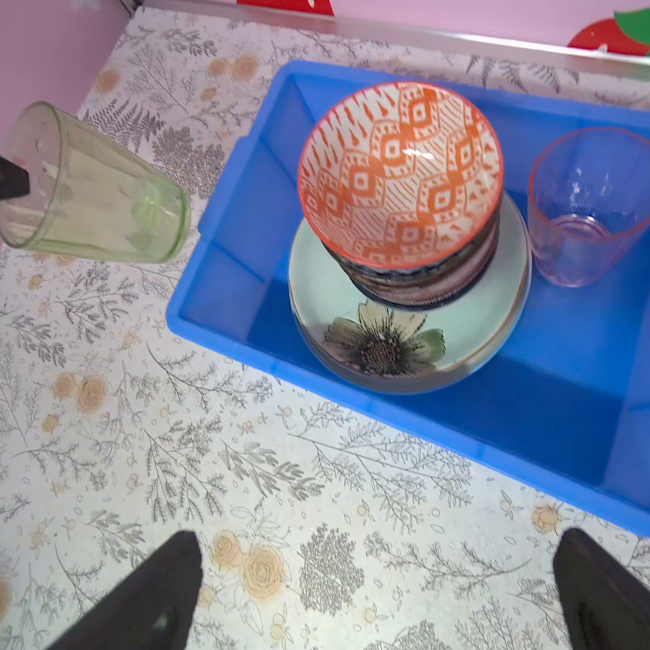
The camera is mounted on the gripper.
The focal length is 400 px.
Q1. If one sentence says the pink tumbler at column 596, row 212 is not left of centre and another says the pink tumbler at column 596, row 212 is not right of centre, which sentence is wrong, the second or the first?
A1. the second

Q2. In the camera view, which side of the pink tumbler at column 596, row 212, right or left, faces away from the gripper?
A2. right

